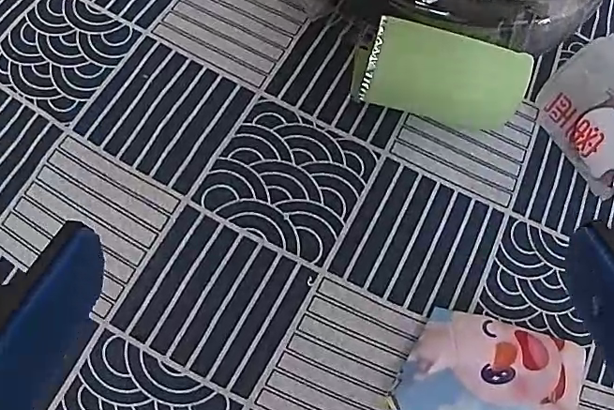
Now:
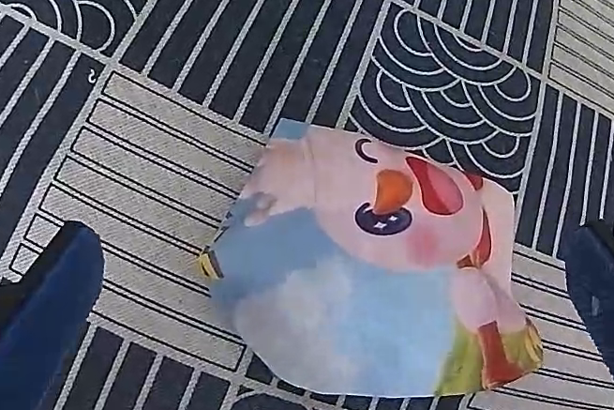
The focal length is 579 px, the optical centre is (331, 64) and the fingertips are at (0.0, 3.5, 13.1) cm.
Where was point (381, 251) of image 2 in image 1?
[494, 394]
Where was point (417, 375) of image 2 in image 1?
out of view
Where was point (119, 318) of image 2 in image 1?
out of view
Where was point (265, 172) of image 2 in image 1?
[424, 344]
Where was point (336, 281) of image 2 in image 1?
out of view
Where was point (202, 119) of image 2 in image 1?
[383, 308]
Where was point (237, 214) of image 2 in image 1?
[407, 370]
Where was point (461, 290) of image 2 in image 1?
out of view
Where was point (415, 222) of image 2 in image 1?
[517, 376]
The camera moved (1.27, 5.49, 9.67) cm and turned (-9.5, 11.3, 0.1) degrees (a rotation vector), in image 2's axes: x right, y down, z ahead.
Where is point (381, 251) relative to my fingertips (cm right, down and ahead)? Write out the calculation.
In image 1: (494, 394)
Lens distortion: too large to triangulate
Depth by eye ≈ 14.6 cm
Right of the camera ≈ 1.3 cm
Down from the camera ≈ 4.9 cm
From the fingertips = (right, down, depth) − fingertips = (1.3, 4.9, 14.6) − (0.0, 3.5, 13.1) = (1.3, 1.4, 1.5) cm
If I closed now, would that point be between the fingertips? maybe
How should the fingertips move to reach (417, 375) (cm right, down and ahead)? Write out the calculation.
In image 1: out of view, so can't triangulate
Depth by eye ≈ 12.9 cm
Right of the camera ≈ 2.2 cm
Down from the camera ≈ 7.8 cm
From the fingertips = (right, down, depth) − fingertips = (2.2, 7.8, 12.9) − (0.0, 3.5, 13.1) = (2.2, 4.3, -0.2) cm
If I closed now, would that point be between the fingertips? no
